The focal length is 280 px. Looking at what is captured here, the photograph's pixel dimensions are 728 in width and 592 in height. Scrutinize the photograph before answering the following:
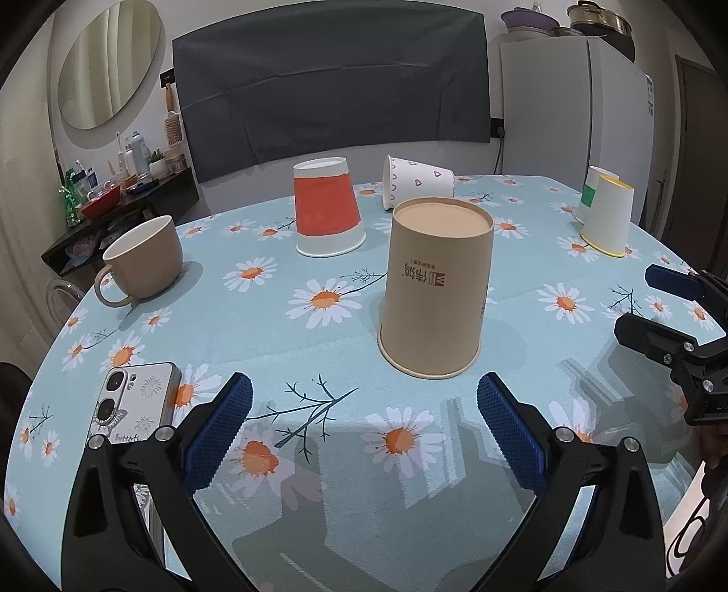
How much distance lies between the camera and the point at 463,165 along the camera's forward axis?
1.00m

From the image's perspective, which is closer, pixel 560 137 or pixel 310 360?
pixel 310 360

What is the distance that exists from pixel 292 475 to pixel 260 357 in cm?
8.8

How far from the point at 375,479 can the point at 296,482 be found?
39mm

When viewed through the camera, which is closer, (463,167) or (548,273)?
(548,273)

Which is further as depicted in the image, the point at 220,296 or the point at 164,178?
the point at 164,178

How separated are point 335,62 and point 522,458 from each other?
1050 millimetres

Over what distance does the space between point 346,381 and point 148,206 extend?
0.76 meters

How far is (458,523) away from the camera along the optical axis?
90 millimetres

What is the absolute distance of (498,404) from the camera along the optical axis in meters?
0.09

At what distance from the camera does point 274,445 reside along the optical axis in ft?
0.42

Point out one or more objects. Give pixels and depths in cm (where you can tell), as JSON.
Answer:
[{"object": "fridge", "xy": [573, 105]}, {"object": "yellow-rimmed white cup", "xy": [608, 215]}, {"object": "beige mug", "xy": [144, 257], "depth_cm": 22.0}, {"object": "brown paper cup", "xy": [435, 292], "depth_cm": 12.7}, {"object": "orange cup", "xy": [326, 213], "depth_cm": 26.0}, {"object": "phone", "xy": [134, 401], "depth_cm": 13.4}]

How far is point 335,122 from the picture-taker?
82.3 cm

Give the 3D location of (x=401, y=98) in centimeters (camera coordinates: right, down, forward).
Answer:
(13.6, -70.3, 80.4)

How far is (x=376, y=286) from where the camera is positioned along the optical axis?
23.5 cm

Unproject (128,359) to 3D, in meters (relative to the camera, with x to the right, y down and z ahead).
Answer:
(-0.210, 0.056, 0.181)

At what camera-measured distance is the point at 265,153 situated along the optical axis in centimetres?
84.3

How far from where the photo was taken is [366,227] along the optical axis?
0.33 meters
